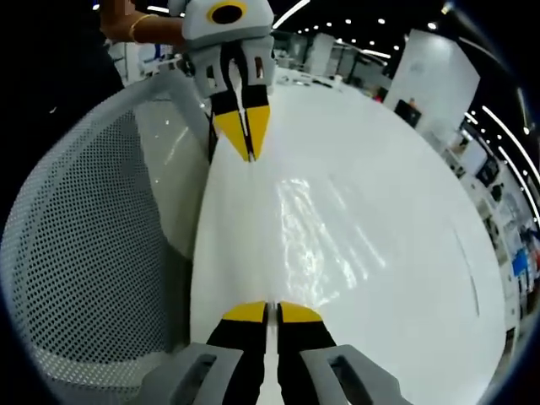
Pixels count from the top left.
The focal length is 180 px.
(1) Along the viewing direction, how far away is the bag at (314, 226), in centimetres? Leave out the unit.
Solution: 21.5
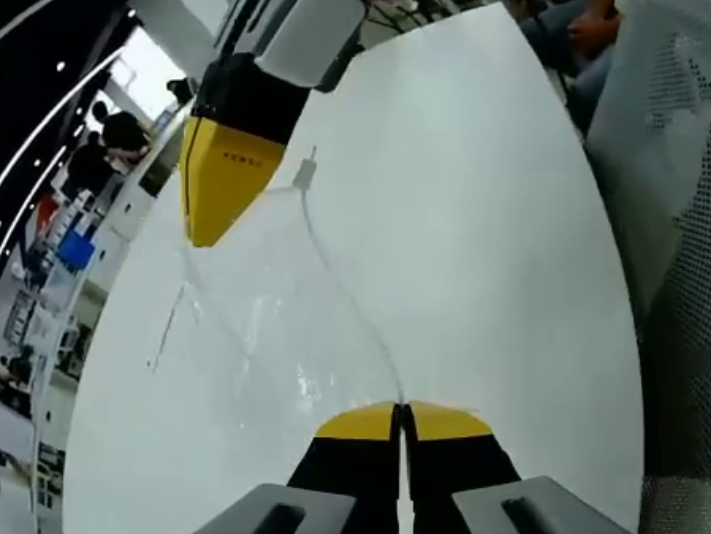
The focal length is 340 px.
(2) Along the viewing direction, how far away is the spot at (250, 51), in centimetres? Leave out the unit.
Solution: 7.8
